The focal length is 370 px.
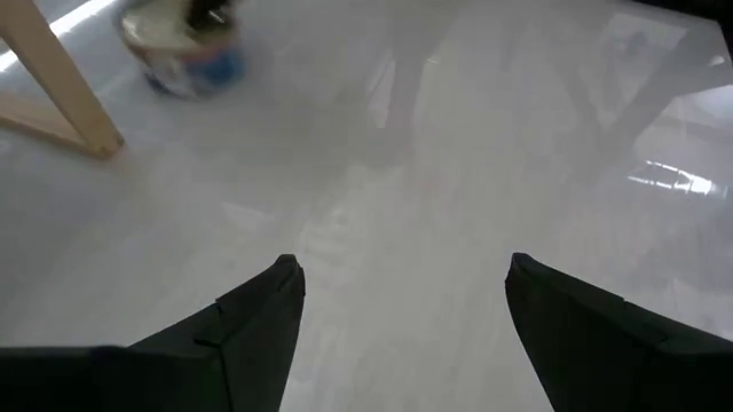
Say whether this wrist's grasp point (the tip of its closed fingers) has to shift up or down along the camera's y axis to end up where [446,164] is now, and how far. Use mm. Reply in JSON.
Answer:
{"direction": "up", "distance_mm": 53}

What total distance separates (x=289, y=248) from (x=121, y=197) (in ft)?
0.381

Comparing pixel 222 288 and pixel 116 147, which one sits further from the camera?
pixel 116 147

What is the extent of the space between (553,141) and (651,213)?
3.41 inches

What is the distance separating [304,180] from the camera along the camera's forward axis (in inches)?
10.16

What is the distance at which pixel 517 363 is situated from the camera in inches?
7.81

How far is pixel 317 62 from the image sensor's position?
0.335 meters

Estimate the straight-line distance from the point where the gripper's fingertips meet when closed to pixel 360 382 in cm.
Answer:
10.5

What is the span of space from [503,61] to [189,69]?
28.1 centimetres

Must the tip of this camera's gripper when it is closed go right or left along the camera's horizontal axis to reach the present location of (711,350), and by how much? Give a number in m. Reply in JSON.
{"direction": "right", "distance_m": 0.038}

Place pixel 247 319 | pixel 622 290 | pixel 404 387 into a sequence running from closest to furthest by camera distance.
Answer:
pixel 247 319 → pixel 404 387 → pixel 622 290

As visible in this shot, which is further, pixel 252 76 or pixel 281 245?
pixel 252 76

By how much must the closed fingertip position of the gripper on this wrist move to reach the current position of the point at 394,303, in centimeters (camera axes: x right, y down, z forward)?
(0.4, 3.5, 10.3)

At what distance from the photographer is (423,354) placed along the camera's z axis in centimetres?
19.7

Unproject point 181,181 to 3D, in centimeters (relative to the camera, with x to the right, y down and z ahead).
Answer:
(-12.7, -1.9, 24.9)

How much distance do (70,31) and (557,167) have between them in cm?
43.6

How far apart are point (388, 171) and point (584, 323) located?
8.05 inches

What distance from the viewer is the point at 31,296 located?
0.198 metres

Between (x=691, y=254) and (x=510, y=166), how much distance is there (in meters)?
0.132

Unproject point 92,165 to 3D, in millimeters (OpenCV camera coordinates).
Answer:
(-189, -30, 250)

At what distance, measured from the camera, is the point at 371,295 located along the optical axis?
0.214 metres

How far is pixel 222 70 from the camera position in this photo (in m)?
0.298

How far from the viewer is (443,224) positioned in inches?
9.67

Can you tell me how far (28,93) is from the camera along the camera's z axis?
0.283 m

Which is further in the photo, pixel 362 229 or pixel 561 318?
pixel 362 229

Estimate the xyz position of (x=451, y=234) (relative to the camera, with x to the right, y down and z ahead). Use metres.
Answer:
(0.053, 0.016, 0.242)

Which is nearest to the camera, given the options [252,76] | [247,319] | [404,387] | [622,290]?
[247,319]
